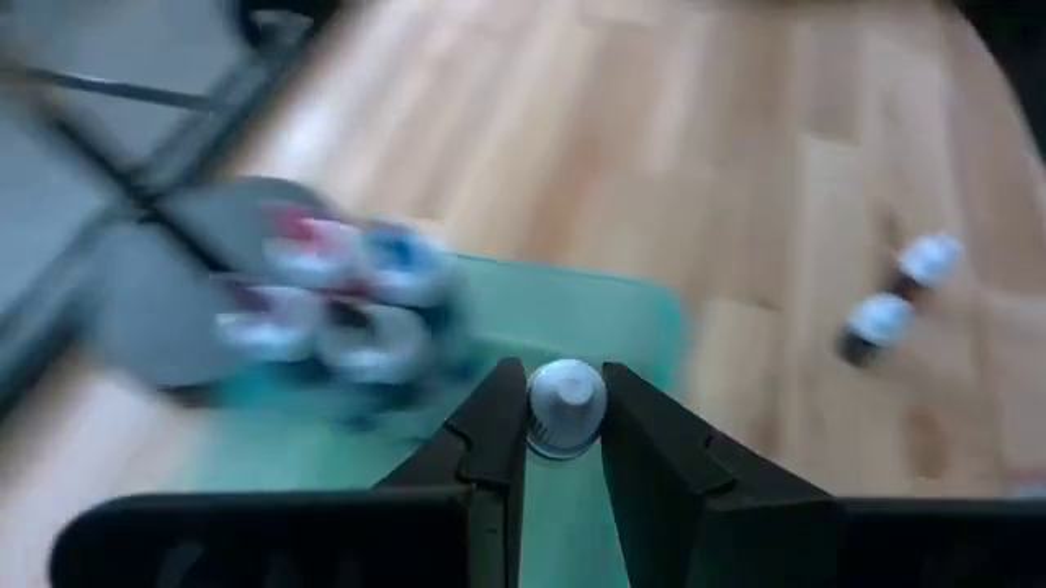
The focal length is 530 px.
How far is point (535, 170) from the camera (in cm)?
36.8
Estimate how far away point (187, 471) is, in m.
0.277
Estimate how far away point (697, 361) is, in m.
0.281
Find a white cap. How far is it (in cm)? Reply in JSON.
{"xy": [569, 392], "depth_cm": 9.4}
